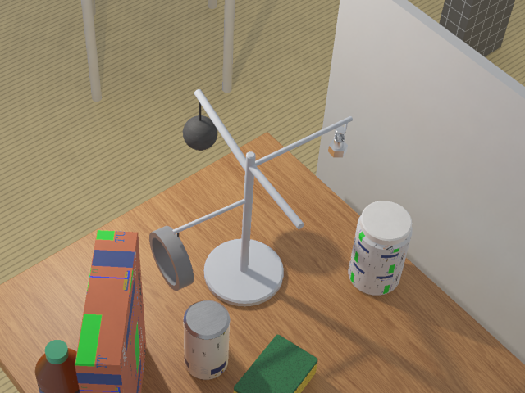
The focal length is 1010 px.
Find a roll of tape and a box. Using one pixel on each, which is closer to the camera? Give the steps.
Roll of tape: at (175, 255), depth: about 144.3 cm
Box: at (112, 318), depth: about 123.5 cm
Comparison: 123.5 < 144.3
Closer to the camera: box
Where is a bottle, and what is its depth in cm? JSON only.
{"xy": [57, 369], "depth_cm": 134.8}
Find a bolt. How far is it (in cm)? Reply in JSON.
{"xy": [338, 143], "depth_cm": 151.5}
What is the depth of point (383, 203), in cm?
155.6
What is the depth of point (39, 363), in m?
1.37
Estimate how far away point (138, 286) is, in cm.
136.2
